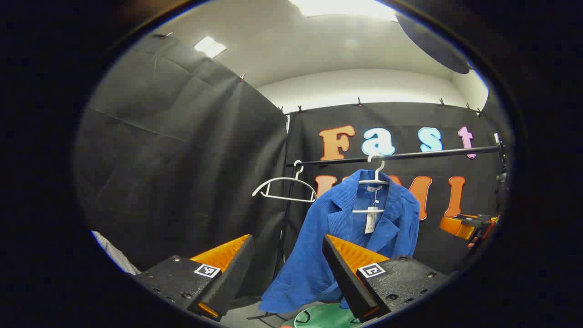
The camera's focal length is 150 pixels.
Q: Need the closer of the blue corduroy jacket at pixel (319,237) and point (347,65) to the camera.
A: The blue corduroy jacket at pixel (319,237)
Q: What is the depth value of point (183,127)? (in mm)
A: 510 millimetres
Q: What depth does the camera see point (372,191) at? (in mm)
A: 378 millimetres
